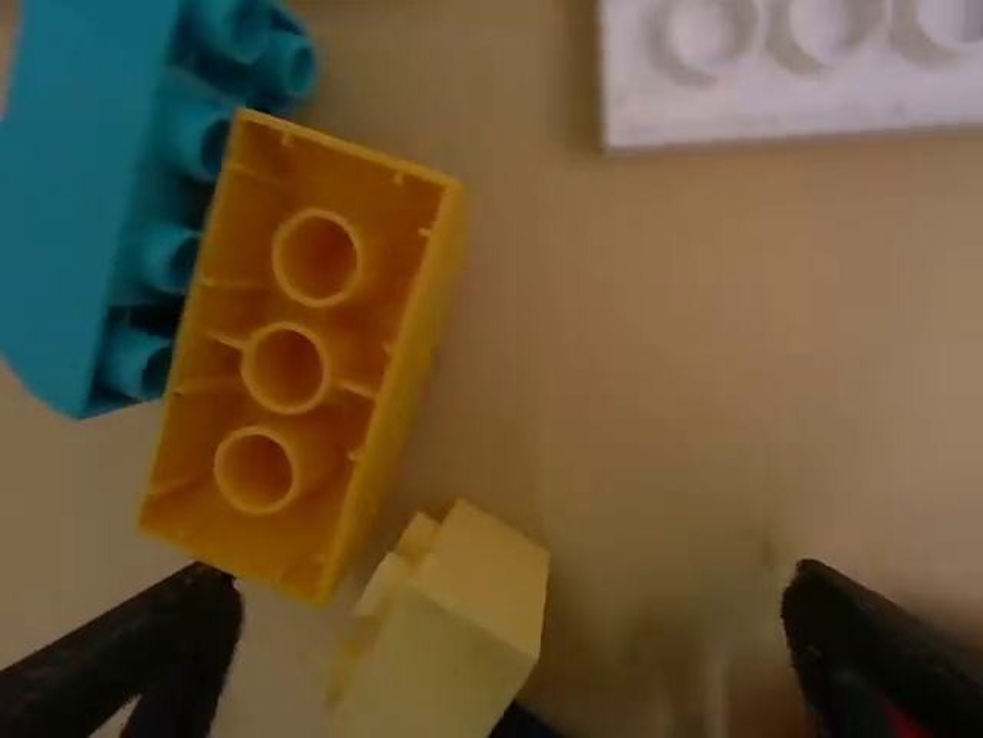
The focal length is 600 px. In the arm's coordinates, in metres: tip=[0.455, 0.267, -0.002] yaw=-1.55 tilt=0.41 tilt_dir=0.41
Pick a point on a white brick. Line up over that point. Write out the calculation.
White brick: pixel (791, 62)
Where the gripper would land: (507, 592)
Error right in the picture: about 0.041 m
Error up in the picture: about 0.079 m
Picture right, in the arm's axes = (cos(yaw), sin(yaw)) = (cos(-1.55), sin(-1.55)) = (0.021, -1.000)
Picture up, in the arm's axes = (-sin(yaw), cos(yaw)) = (1.000, 0.021)
Move = error right * picture right + error up * picture up = 0.041 * (0.021, -1.000) + 0.079 * (1.000, 0.021) = (0.080, -0.039) m
Goal = tip + move = (0.455, 0.267) + (0.080, -0.039) = (0.535, 0.228) m
Length of the move = sqrt(0.080^2 + (-0.039)^2) = 0.089 m
Lined up to begin with (within 0.02 m)? 0.089 >= 0.02, so no
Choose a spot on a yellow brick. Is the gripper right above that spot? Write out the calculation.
Yellow brick: pixel (286, 369)
Where the gripper would land: (507, 592)
Error right in the picture: about -0.031 m
Error up in the picture: about 0.036 m
Picture right, in the arm's axes = (cos(yaw), sin(yaw)) = (cos(-1.55), sin(-1.55)) = (0.021, -1.000)
Picture up, in the arm's axes = (-sin(yaw), cos(yaw)) = (1.000, 0.021)
Move = error right * picture right + error up * picture up = -0.031 * (0.021, -1.000) + 0.036 * (1.000, 0.021) = (0.035, 0.032) m
Goal = tip + move = (0.455, 0.267) + (0.035, 0.032) = (0.490, 0.299) m
Length of the move = sqrt(0.035^2 + 0.032^2) = 0.047 m
Lined up (within 0.02 m)? 0.047 >= 0.02, so no
